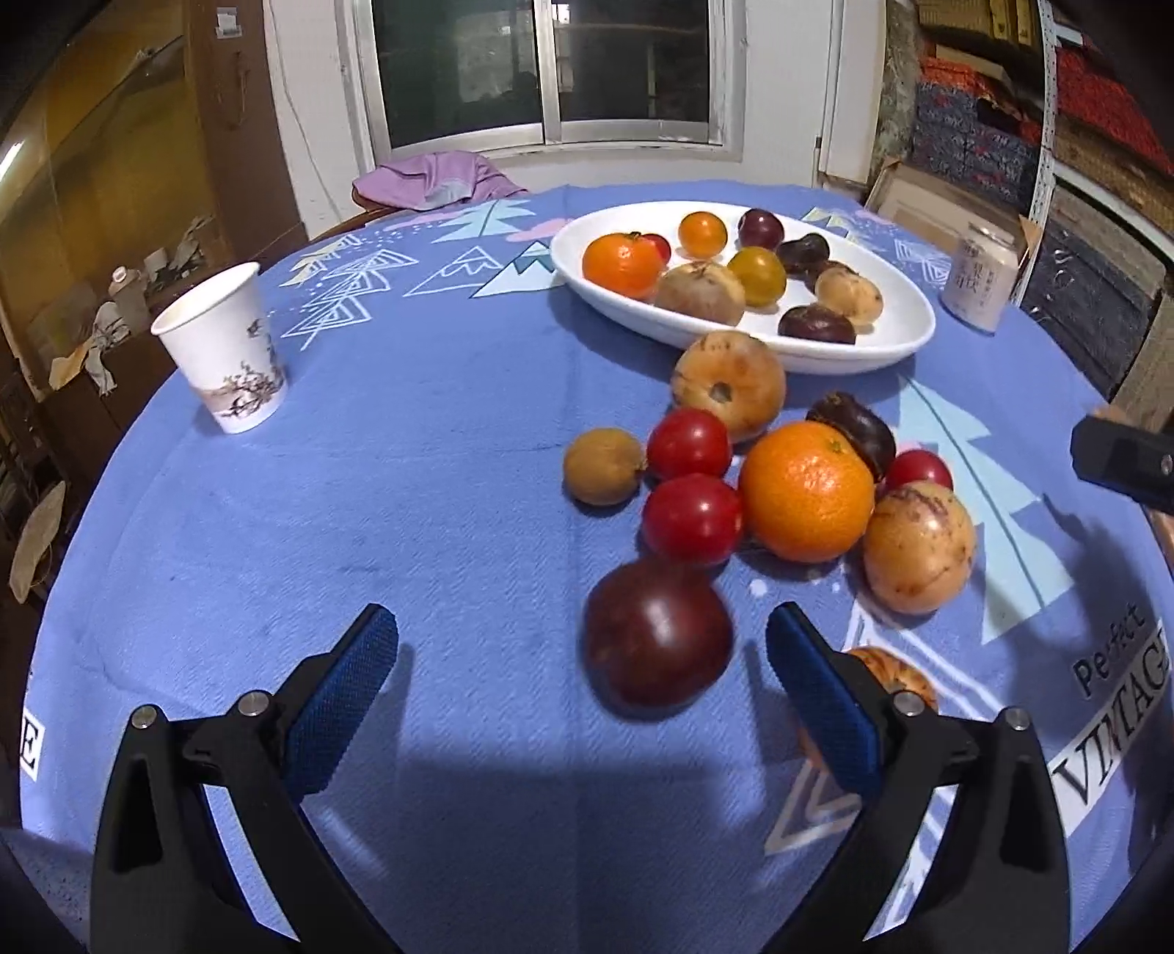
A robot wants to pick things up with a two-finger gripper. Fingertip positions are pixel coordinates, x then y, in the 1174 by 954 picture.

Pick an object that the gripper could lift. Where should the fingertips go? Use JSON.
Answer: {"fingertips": [[547, 622], [756, 666]]}

